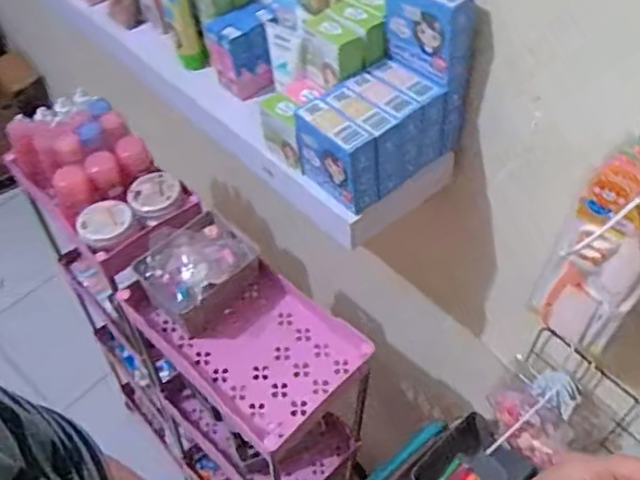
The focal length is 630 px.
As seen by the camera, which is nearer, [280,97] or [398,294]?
[280,97]

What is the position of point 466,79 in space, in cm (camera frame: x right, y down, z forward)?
(14.1, -15.5, 60.4)

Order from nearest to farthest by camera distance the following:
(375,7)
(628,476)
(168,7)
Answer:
(628,476), (375,7), (168,7)

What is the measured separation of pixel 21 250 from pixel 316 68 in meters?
1.540

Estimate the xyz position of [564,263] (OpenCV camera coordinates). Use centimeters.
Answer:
(21.1, 2.0, 54.2)

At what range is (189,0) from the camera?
70.5cm

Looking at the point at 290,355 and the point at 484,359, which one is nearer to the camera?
the point at 290,355

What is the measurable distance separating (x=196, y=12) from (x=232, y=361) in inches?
16.42

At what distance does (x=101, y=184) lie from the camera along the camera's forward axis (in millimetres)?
900

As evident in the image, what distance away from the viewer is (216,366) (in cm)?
78.4

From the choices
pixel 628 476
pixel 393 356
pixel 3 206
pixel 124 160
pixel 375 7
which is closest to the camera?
pixel 628 476

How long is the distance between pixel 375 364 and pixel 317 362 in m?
0.270

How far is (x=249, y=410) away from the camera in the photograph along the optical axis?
750 millimetres

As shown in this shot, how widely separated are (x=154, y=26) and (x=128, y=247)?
0.968 feet

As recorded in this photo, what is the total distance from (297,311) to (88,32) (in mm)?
506

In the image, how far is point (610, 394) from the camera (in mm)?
670

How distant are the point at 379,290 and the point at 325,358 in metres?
0.293

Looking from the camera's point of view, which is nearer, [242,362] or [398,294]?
[242,362]

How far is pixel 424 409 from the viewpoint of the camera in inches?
38.99

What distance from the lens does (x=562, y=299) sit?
564mm

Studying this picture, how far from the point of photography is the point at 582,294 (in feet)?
1.796

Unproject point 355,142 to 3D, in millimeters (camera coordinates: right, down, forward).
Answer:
(32, -87, 558)

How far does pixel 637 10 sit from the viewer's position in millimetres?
762
